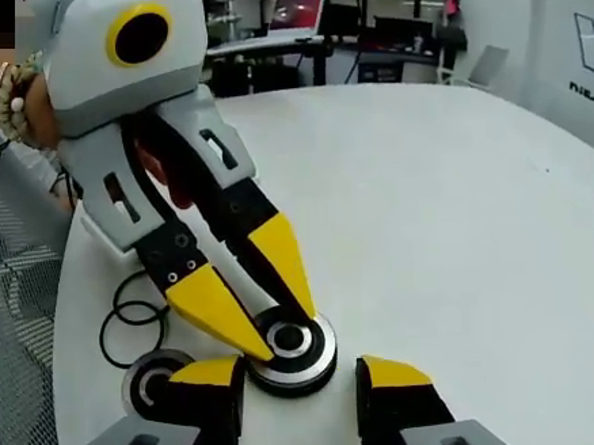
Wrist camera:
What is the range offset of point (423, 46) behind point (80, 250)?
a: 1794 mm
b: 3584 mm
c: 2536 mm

a

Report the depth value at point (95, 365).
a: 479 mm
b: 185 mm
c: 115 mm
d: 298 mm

c

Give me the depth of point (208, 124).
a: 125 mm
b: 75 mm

a

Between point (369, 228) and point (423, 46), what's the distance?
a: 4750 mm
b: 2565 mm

b

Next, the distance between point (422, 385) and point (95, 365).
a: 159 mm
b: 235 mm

a

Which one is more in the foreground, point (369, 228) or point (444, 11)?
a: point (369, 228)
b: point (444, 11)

a

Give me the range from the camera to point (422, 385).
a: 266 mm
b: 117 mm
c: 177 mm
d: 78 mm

d

